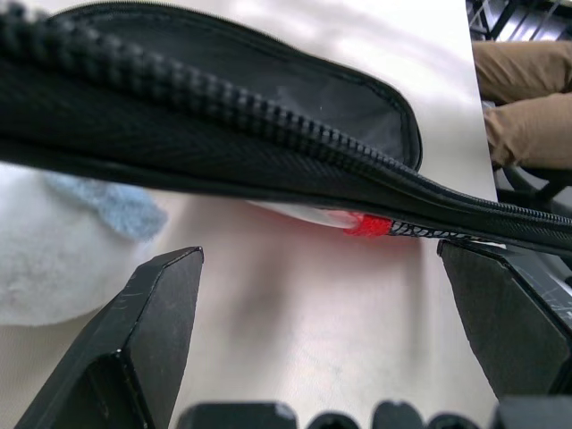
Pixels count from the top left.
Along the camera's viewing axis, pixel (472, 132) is 0.267 metres out.
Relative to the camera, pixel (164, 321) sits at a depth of 0.072 metres.
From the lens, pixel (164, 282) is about 0.075 metres away.
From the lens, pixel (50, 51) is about 0.046 metres away.
